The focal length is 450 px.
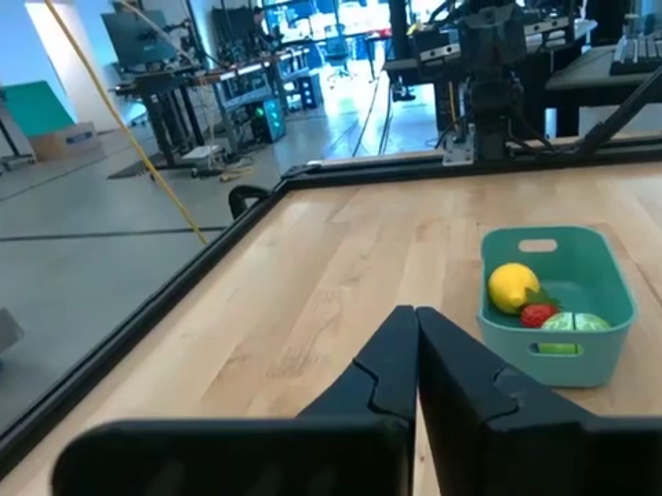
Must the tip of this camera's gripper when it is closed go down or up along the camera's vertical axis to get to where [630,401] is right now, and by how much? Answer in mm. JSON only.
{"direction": "down", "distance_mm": 82}

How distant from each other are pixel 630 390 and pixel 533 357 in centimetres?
7.4

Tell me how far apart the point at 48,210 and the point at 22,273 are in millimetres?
1362

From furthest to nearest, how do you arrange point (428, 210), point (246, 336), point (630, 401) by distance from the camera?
1. point (428, 210)
2. point (246, 336)
3. point (630, 401)

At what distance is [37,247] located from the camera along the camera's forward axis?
3.22 m

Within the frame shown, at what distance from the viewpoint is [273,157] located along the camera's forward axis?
384.2cm

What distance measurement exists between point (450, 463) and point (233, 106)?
4.48 metres

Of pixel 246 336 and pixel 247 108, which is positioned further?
pixel 247 108

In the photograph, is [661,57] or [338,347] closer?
[338,347]

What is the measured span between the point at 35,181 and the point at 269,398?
5770 millimetres

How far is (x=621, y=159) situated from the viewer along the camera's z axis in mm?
629

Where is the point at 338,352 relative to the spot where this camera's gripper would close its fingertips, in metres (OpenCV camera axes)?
(-0.014, 0.069, 0.277)

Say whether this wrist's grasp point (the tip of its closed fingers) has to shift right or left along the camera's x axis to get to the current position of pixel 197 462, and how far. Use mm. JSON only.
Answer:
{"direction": "left", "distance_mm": 32}

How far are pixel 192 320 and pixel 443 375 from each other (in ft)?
1.45

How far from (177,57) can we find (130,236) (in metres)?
1.73

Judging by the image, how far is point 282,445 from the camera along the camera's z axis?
3.6 centimetres

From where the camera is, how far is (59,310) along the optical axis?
91.02 inches

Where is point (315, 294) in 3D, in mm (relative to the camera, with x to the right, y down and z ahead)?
(-16, 49, 480)

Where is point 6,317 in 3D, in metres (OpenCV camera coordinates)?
(-1.342, 0.291, 1.988)

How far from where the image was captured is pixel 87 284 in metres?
2.51

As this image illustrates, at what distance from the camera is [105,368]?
427 mm

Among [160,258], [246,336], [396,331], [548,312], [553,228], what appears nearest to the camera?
[396,331]

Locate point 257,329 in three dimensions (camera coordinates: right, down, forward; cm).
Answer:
(-7.0, 7.9, 44.1)

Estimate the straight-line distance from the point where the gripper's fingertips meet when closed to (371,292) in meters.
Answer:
0.35

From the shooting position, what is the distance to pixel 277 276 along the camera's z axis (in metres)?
0.53

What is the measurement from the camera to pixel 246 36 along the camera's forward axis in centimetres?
438.8

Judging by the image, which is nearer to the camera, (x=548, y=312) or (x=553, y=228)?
(x=548, y=312)
